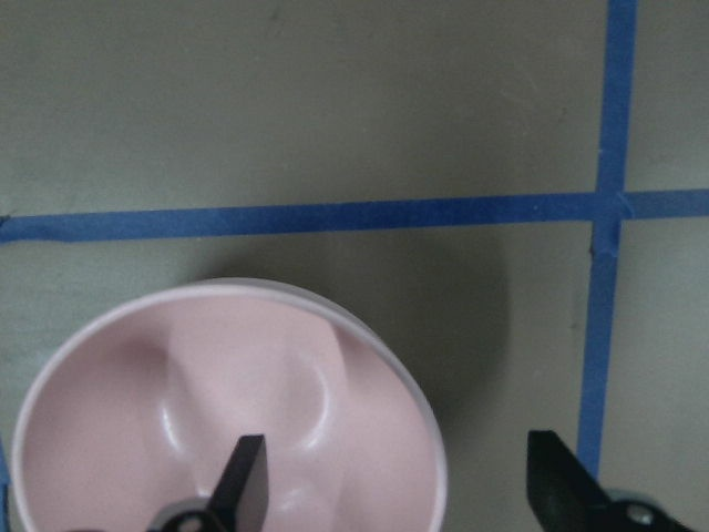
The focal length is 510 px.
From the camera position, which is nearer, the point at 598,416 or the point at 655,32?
the point at 655,32

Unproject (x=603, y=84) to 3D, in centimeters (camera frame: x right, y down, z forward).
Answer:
(8.5, -6.3, 17.6)

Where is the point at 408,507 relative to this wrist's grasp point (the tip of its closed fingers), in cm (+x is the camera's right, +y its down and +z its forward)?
(0.5, 2.2, 1.0)

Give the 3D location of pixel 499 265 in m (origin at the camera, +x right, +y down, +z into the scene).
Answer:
(0.053, -0.001, 0.190)

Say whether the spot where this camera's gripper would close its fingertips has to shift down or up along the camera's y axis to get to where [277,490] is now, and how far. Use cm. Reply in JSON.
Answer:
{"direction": "down", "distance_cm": 3.0}

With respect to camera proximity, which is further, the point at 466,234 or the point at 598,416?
the point at 598,416

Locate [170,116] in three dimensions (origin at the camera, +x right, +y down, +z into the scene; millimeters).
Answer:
(-63, -51, 175)

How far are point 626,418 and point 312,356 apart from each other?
0.130 m

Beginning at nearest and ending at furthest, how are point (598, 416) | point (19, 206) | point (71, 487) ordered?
point (71, 487) → point (19, 206) → point (598, 416)

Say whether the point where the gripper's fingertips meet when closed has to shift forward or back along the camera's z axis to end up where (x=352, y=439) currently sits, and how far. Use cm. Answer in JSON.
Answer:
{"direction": "forward", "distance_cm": 3.4}

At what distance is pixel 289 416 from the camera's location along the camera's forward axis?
20.0cm

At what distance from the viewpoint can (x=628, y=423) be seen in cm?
20.8

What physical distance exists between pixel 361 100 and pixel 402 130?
1.7cm

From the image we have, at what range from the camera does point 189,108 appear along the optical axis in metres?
0.174

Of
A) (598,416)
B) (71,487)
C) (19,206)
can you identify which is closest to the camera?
(71,487)

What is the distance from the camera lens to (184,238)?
18.5 cm

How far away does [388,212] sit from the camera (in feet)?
0.605

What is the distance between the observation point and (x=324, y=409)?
0.651 feet

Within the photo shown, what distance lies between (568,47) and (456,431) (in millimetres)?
148

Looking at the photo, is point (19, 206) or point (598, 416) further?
point (598, 416)

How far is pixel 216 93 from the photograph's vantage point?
0.568 feet

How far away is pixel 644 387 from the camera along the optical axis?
205mm

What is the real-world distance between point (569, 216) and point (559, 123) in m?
0.033

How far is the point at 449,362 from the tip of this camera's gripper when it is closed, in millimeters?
50

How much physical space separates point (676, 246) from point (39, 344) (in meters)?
0.242

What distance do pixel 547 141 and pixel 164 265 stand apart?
0.144 metres

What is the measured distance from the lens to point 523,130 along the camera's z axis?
179mm
